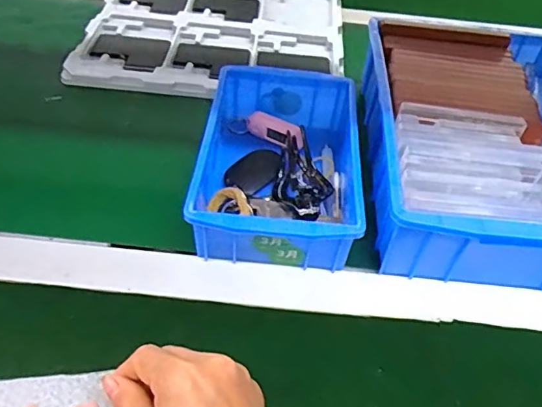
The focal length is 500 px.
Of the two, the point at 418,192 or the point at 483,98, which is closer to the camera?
the point at 418,192

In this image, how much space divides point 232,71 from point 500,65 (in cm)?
27.3

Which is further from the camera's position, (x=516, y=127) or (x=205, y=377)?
(x=516, y=127)

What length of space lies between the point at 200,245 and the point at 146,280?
0.05 m

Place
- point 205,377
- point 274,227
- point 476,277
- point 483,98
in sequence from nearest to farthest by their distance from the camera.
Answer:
point 205,377 → point 274,227 → point 476,277 → point 483,98

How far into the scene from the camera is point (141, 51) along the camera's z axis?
0.60m

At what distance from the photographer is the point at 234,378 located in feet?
0.97

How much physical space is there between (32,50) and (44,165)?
0.33 m

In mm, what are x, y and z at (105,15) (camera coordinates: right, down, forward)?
(-204, -231, 608)

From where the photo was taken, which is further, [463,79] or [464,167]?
[463,79]

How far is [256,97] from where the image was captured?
1.651 feet

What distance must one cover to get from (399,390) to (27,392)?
0.25 metres

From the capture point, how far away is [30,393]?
0.34 metres

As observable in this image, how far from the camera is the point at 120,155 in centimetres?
92.8

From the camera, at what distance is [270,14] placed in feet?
2.15

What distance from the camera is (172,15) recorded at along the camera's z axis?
62.0cm

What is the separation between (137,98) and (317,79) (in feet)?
0.68

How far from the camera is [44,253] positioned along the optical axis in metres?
0.40

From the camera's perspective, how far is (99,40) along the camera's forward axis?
58.8cm

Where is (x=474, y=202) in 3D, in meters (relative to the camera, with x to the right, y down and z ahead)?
(0.154, -0.001, 0.382)

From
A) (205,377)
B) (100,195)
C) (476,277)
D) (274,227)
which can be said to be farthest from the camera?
(100,195)

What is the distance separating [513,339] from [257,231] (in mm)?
210

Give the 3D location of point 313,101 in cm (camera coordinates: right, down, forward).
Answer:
(4.4, -10.4, 50.6)
